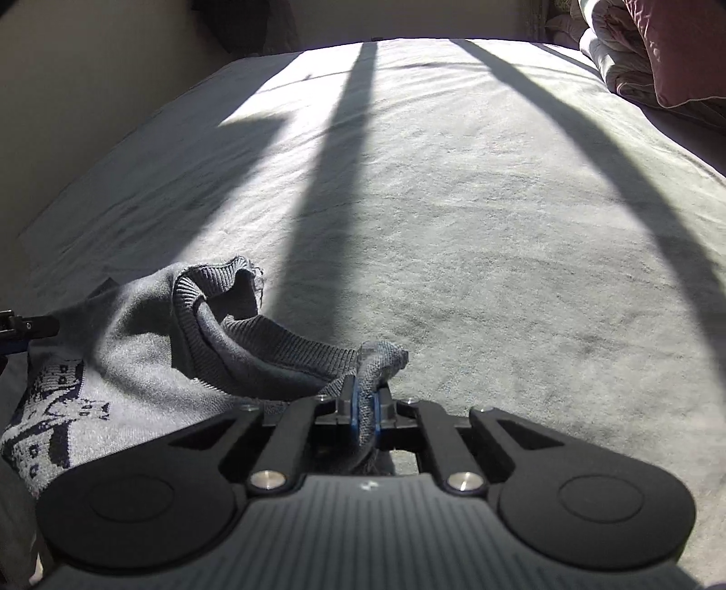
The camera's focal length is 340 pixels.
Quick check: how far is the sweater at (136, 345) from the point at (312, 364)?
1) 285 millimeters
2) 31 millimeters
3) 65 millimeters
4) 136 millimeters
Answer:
4
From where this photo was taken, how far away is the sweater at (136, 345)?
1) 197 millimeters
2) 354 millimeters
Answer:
1
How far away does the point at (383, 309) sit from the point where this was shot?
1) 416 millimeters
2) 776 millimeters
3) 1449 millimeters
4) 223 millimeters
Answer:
4
